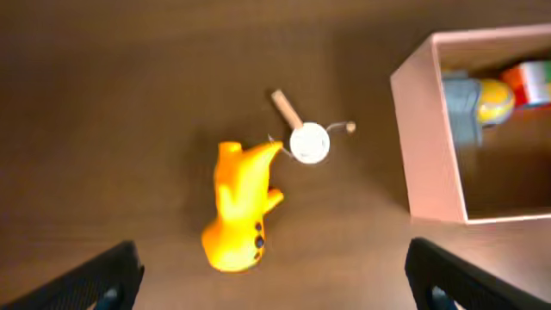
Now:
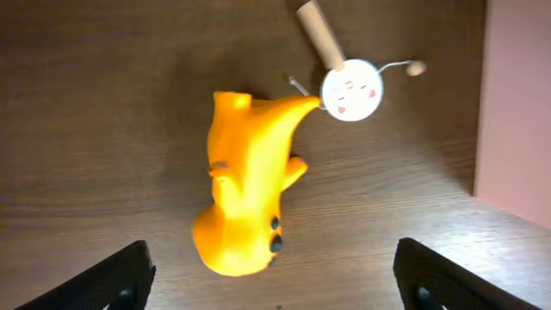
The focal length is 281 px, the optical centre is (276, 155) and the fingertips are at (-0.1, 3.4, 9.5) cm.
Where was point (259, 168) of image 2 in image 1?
[246, 186]
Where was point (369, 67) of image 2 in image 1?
[319, 127]
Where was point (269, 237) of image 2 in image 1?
[255, 236]
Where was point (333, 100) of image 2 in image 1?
[297, 148]
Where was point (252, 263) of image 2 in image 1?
[242, 257]
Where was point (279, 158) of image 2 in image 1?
[260, 181]
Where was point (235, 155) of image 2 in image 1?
[231, 178]
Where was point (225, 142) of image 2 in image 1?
[225, 171]
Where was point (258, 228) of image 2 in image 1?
[247, 230]
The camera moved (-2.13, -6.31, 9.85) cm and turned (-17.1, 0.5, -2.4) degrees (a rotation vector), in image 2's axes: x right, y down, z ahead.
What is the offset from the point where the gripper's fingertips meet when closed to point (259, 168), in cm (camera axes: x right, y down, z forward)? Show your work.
Match in image 1: (246, 186)
Lens distortion: small
With the camera's turn undone = (246, 186) rotated by (17.1, -0.5, 2.4) degrees = (244, 100)
Parallax in y = 100 - 168 = -68 px
Pixels from centre = 100 - 155 = -55 px
Depth = (focal length × move down - pixels from centre × move ahead) / parallax = (281 × (-6.31) - (-55) × 9.85) / (-68) = (-1773.11 - (-541.75)) / (-68) = -1231.36 / (-68) = 18.1 cm
Right of the camera = (x - centre x) × depth / focal length = (259 - 276) × 18.1 / 281 = -1.1 cm
Down from the camera = (y - centre y) × depth / focal length = (168 - 155) × 18.1 / 281 = 0.8 cm
Offset = (right, down, depth) - fingertips = (-1.1, 0.8, 18.1) - (-0.1, 3.4, 9.5) = (-1.0, -2.6, 8.6) cm
Between the fingers? no
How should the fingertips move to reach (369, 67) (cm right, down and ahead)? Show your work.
Match in image 1: (319, 127)
Lens distortion: small
With the camera's turn undone = (319, 127) rotated by (17.1, -0.5, 2.4) degrees = (323, 39)
Parallax in x = 323 - 369 = -46 px
Pixels from centre = 323 - 276 = 47 px
Depth = (focal length × move right - pixels from centre × move ahead) / parallax = (281 × (-2.13) - 47 × 9.85) / (-46) = (-598.53 - 462.95) / (-46) = -1061.48 / (-46) = 23.1 cm
Right of the camera = (x - centre x) × depth / focal length = (369 - 276) × 23.1 / 281 = 7.6 cm
Down from the camera = (y - centre y) × depth / focal length = (67 - 155) × 23.1 / 281 = -7.2 cm
Offset = (right, down, depth) - fingertips = (7.6, -7.2, 23.1) - (-0.1, 3.4, 9.5) = (7.7, -10.6, 13.6) cm
Between the fingers? no
